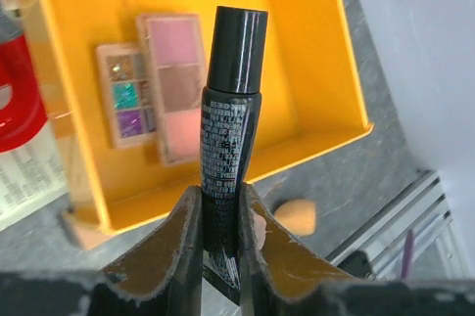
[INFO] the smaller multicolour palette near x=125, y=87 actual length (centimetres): 7.0
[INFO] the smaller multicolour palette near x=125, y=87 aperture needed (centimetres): 3.1
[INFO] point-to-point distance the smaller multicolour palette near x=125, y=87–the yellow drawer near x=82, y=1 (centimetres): 6.4
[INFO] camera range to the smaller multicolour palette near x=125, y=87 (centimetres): 28.8
